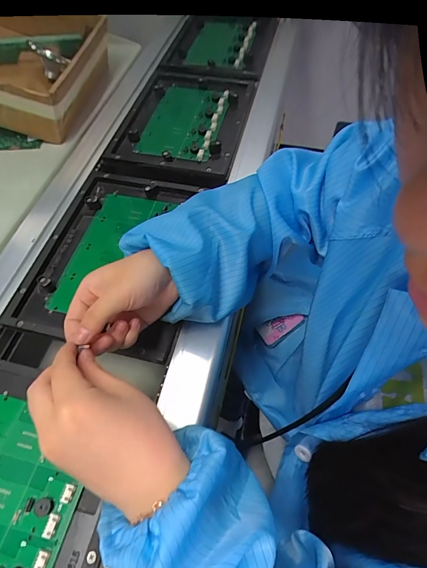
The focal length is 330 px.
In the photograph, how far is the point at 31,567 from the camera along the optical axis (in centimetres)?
25.5

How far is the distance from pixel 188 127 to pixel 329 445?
0.486m

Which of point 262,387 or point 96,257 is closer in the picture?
point 96,257

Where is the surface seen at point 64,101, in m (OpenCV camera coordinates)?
(-0.216, -0.266, 0.480)

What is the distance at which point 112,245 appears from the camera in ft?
1.388

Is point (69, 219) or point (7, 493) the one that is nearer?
point (7, 493)

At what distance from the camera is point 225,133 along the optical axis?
1.719ft

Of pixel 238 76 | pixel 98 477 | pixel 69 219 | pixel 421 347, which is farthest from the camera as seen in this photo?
pixel 238 76

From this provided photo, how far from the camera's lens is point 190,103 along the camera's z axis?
0.572 metres

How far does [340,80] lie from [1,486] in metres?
1.385

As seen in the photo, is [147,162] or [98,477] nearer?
[98,477]

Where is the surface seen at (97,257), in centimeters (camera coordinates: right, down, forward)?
(-14.5, -3.4, 41.3)

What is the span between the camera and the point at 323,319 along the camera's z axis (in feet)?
1.207

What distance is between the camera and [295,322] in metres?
0.557

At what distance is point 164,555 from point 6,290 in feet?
1.115

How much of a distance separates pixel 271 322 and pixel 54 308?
0.344m

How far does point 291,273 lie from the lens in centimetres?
59.5

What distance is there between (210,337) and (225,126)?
14.33 inches

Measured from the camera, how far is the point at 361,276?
12.79 inches

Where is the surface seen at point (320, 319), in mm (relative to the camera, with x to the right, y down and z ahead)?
(120, 40, 371)

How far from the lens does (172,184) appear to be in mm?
465

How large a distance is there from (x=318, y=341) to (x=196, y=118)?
0.405 meters

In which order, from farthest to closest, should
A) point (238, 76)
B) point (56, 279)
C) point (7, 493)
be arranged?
point (238, 76)
point (56, 279)
point (7, 493)
